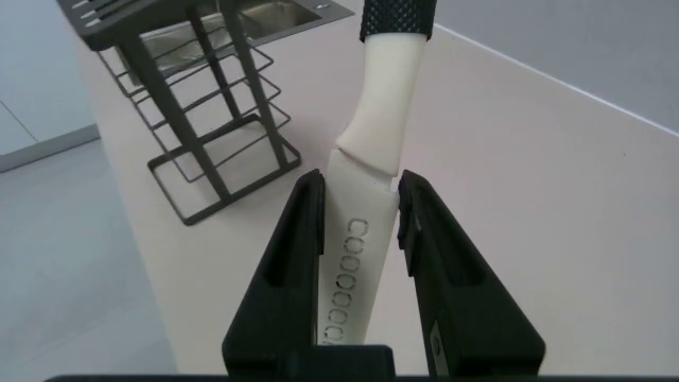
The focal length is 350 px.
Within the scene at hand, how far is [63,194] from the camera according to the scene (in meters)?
1.491

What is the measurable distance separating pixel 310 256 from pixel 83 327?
53.41 inches

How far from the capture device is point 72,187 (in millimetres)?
1512

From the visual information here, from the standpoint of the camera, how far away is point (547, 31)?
50.8 cm

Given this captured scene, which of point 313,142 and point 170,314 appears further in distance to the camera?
point 313,142

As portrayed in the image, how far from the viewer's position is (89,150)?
1653 millimetres

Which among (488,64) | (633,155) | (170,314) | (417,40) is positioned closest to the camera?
(417,40)

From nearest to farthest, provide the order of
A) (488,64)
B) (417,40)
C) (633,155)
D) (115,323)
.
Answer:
(417,40)
(633,155)
(488,64)
(115,323)

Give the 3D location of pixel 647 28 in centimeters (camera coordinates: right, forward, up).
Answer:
(36.9, 41.9, 19.8)

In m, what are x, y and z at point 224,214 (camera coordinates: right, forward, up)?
(-0.115, 0.349, -0.023)

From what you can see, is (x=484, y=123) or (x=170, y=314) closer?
(x=170, y=314)

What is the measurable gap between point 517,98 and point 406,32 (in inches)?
17.62

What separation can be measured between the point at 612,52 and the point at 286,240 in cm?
55.1

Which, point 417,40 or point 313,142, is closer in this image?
point 417,40

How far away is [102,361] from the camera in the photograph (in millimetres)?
1020

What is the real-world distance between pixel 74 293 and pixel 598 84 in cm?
152.2

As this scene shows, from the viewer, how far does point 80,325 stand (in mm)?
1105

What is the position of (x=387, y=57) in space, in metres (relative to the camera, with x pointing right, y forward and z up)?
(0.014, 0.099, 0.038)

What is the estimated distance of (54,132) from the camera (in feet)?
5.078

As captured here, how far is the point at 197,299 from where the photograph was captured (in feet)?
0.953

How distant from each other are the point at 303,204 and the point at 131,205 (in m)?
0.337

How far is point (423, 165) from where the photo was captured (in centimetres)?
39.1

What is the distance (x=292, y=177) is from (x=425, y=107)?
209 mm
